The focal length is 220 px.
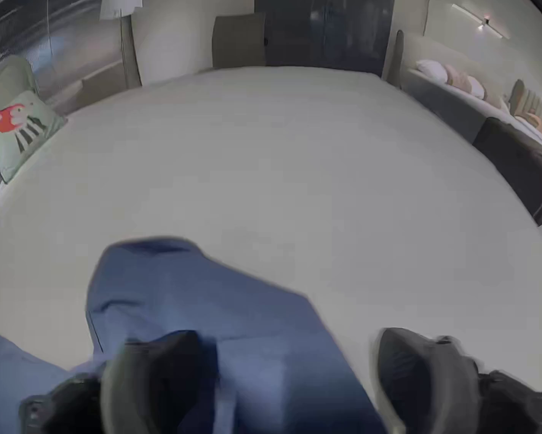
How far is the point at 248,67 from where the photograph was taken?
0.795 metres

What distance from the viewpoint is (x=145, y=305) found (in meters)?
0.159

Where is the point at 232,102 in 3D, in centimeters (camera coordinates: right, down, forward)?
(-8.8, -24.7, 42.8)

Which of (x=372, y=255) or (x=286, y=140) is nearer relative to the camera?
(x=372, y=255)

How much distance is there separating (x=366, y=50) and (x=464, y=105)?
1379mm

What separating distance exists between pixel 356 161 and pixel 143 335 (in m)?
0.294

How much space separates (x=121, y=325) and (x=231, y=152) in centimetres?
23.1

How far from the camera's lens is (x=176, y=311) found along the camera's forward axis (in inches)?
6.11

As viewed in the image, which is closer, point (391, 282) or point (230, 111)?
point (391, 282)

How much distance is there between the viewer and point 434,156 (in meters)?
0.280

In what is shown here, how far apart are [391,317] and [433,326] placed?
0.120 feet

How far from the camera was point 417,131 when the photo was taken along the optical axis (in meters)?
0.344

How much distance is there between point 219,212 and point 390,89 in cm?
76.1

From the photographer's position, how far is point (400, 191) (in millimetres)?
215

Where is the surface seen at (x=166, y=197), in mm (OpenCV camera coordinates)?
(-113, -22, 219)

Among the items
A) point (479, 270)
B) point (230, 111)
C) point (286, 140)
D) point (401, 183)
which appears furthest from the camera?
point (230, 111)

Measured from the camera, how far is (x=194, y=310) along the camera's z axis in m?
0.156

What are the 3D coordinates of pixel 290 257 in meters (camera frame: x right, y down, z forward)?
(0.015, 0.031, 0.162)

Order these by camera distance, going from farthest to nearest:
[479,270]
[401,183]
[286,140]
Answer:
1. [286,140]
2. [401,183]
3. [479,270]

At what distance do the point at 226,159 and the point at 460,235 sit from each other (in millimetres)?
284

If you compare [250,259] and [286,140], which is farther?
[286,140]

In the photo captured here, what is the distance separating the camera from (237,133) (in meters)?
0.313

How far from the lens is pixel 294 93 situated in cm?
47.1
